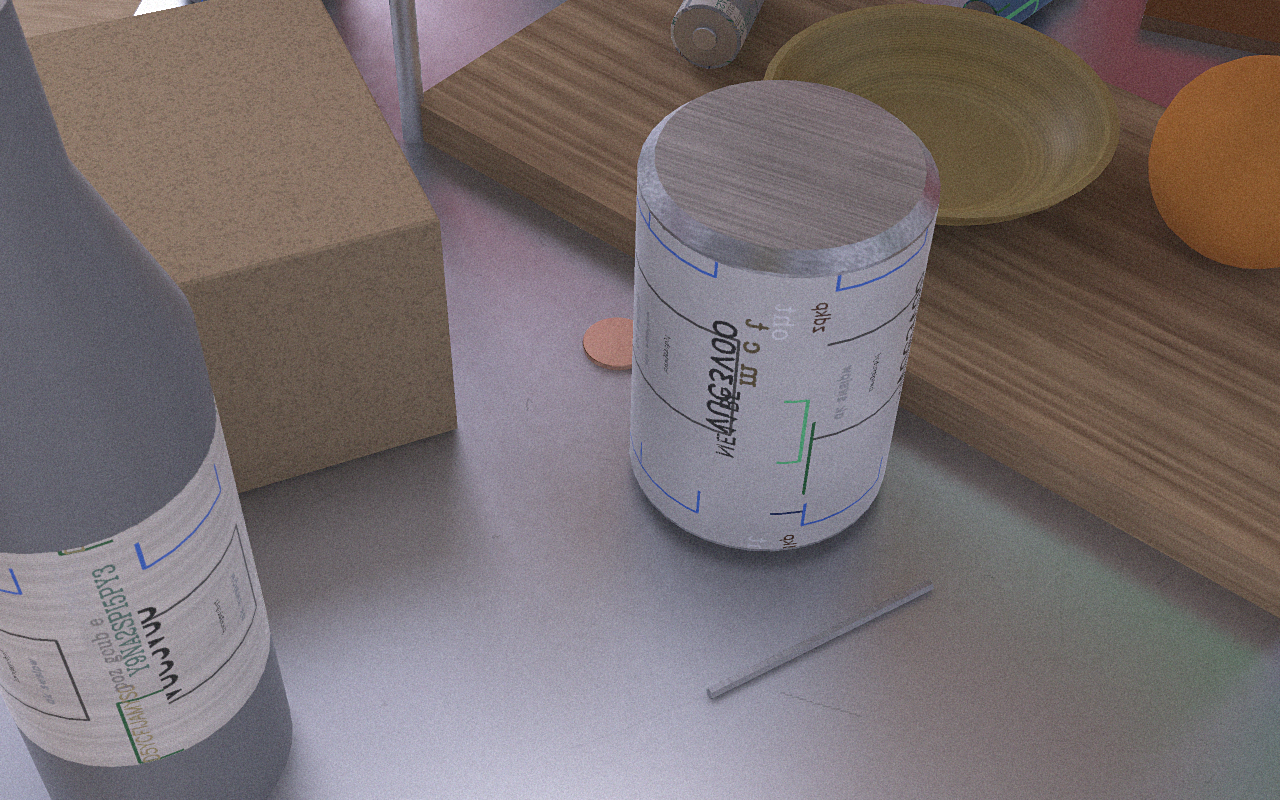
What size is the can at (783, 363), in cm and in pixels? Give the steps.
Physical span ≈ 12.6 cm
Opposite edges: (778, 550), (791, 80)
Span in the image = √((791 - 778)² + (550 - 80)²) = 470 px
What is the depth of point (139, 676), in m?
0.33
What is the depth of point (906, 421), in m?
0.48
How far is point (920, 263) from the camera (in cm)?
39.2
